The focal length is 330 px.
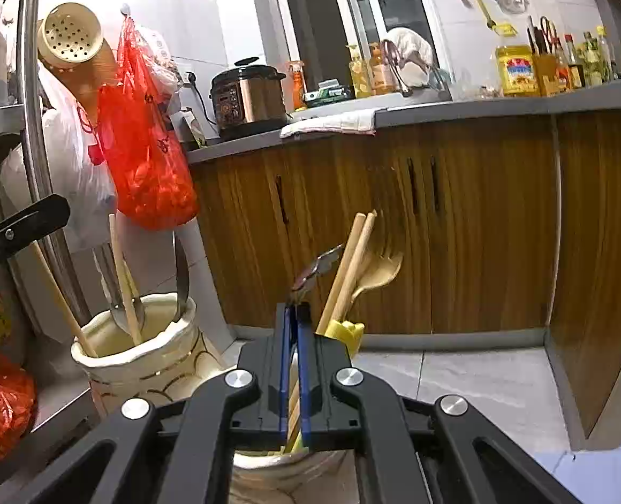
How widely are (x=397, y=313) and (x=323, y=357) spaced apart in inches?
39.23

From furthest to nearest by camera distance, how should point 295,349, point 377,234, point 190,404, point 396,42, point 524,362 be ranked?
point 396,42, point 524,362, point 377,234, point 295,349, point 190,404

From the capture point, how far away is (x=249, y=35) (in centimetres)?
125.9

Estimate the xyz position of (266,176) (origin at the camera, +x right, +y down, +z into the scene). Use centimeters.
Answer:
(-13.8, -23.8, 101.1)

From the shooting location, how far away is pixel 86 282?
72.3cm

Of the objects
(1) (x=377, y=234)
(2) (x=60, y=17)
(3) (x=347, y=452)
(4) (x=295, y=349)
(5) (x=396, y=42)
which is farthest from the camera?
(5) (x=396, y=42)

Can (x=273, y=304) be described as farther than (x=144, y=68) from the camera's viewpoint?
Yes

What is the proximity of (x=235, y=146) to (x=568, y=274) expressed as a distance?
1.065 meters

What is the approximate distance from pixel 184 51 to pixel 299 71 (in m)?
0.613

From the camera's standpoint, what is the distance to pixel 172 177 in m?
0.867

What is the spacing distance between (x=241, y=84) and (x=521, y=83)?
1.035m

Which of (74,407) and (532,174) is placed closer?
(74,407)

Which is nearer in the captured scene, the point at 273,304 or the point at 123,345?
the point at 123,345

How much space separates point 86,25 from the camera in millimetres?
619

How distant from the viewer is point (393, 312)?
1.037 metres

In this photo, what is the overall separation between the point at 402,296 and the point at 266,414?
986 mm

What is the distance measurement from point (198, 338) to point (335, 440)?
0.129 m

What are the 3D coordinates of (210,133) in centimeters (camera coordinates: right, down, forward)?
(-39.4, -47.0, 120.8)

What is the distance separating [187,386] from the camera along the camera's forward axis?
0.155 meters

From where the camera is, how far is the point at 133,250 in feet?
2.931

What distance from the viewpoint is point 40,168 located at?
337mm

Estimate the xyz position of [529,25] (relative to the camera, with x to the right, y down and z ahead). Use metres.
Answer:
(0.872, -0.847, 0.830)

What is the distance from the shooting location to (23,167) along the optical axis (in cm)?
38.5
